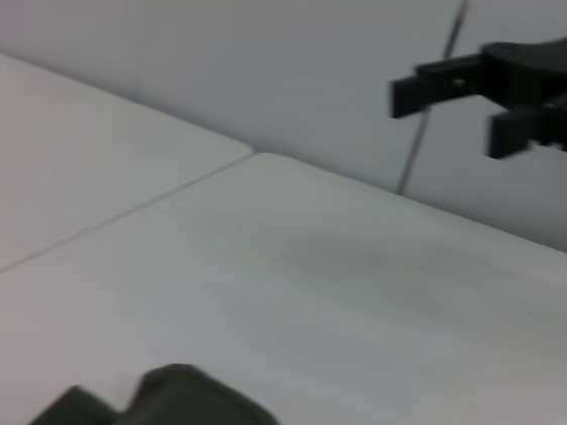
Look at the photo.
<question>Estimate the real-world distance between the point at (179, 365) and the point at (412, 298).</question>
<answer>The distance of the point at (179, 365) from the point at (412, 298) is about 220 millimetres.</answer>
<question>Estimate the real-world distance between the point at (177, 259) and the point at (266, 155).</question>
<answer>The distance of the point at (177, 259) from the point at (266, 155) is about 291 millimetres.</answer>
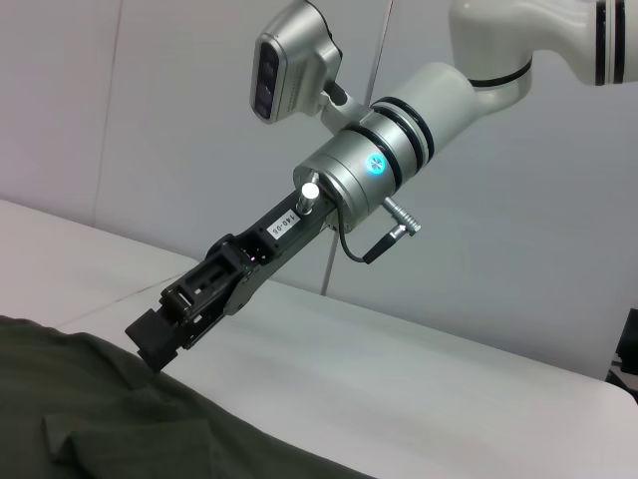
<question>Estimate the real-world distance between the point at (329, 214) and the point at (385, 216).</question>
<answer>The distance of the point at (329, 214) from the point at (385, 216) is about 372 millimetres.</answer>
<question>Estimate the real-world distance between the point at (102, 65) and the point at (429, 195).</question>
<answer>The distance of the point at (102, 65) from the point at (429, 195) is about 501 millimetres.</answer>
